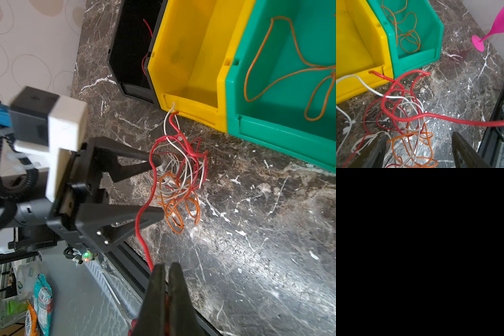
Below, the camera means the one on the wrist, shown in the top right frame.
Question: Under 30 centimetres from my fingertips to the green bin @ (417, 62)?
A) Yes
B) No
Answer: A)

